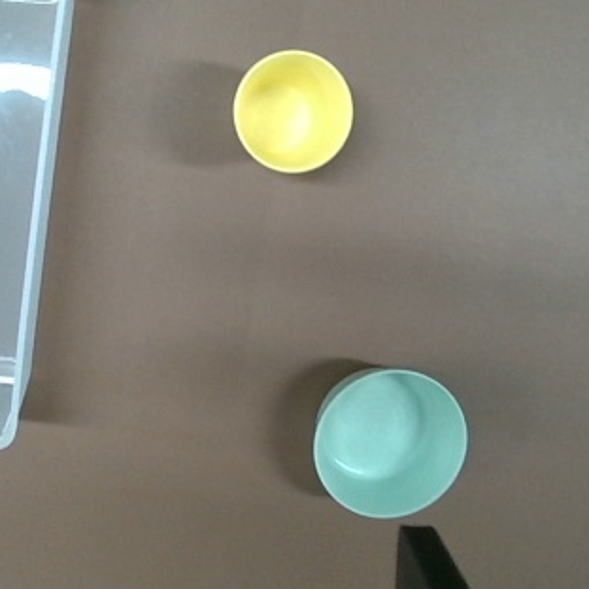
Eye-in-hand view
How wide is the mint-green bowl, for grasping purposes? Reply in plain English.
117 millimeters wide.
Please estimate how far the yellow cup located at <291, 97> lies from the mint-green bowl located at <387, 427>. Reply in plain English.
About 275 millimeters.
